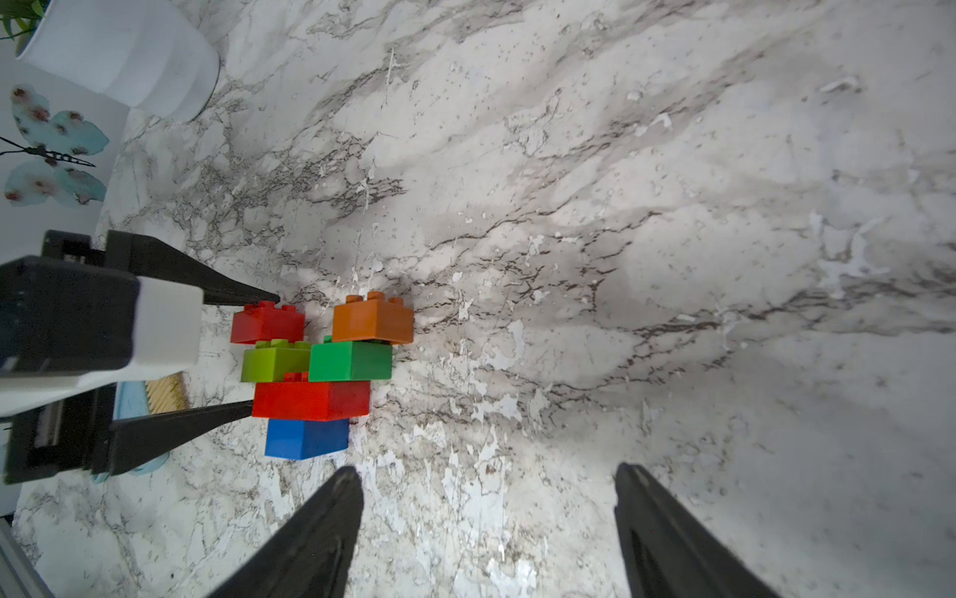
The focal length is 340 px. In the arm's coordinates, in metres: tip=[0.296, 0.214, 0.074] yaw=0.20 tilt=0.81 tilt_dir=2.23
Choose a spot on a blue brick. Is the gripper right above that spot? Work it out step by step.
Blue brick: pixel (297, 439)
Going straight down, the gripper lands at: (545, 449)
Error right in the image ≈ -0.131 m
Error up in the image ≈ -0.001 m
Image right, in the arm's axes = (cos(yaw), sin(yaw)) = (cos(0.20), sin(0.20)) = (0.980, 0.199)
Image up, in the arm's axes = (-sin(yaw), cos(yaw)) = (-0.199, 0.980)
Move = error right × image right + error up × image up = -0.131 × (0.980, 0.199) + (-0.001) × (-0.199, 0.980) = (-0.128, -0.027) m
New position = tip + move = (0.296, 0.214) + (-0.128, -0.027) = (0.168, 0.187) m
Distance to move = √((-0.128)² + (-0.027)²) = 0.131 m
Lined up (within 0.02 m)? 0.131 ≥ 0.02, so no
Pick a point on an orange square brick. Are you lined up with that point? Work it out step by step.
Orange square brick: pixel (376, 318)
Going straight down, the gripper lands at: (545, 449)
Error right in the image ≈ -0.076 m
Error up in the image ≈ 0.057 m
Image right, in the arm's axes = (cos(yaw), sin(yaw)) = (cos(0.20), sin(0.20)) = (0.980, 0.199)
Image up, in the arm's axes = (-sin(yaw), cos(yaw)) = (-0.199, 0.980)
Move = error right × image right + error up × image up = -0.076 × (0.980, 0.199) + 0.057 × (-0.199, 0.980) = (-0.086, 0.041) m
New position = tip + move = (0.296, 0.214) + (-0.086, 0.041) = (0.210, 0.255) m
Distance to move = √((-0.086)² + 0.041²) = 0.095 m
Lined up (within 0.02 m)? 0.095 ≥ 0.02, so no
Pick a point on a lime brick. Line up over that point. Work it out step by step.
Lime brick: pixel (277, 358)
Going straight down, the gripper lands at: (545, 449)
Error right in the image ≈ -0.150 m
Error up in the image ≈ 0.040 m
Image right, in the arm's axes = (cos(yaw), sin(yaw)) = (cos(0.20), sin(0.20)) = (0.980, 0.199)
Image up, in the arm's axes = (-sin(yaw), cos(yaw)) = (-0.199, 0.980)
Move = error right × image right + error up × image up = -0.150 × (0.980, 0.199) + 0.040 × (-0.199, 0.980) = (-0.155, 0.009) m
New position = tip + move = (0.296, 0.214) + (-0.155, 0.009) = (0.141, 0.223) m
Distance to move = √((-0.155)² + 0.009²) = 0.155 m
Lined up before the move (within 0.02 m)? 0.155 ≥ 0.02, so no
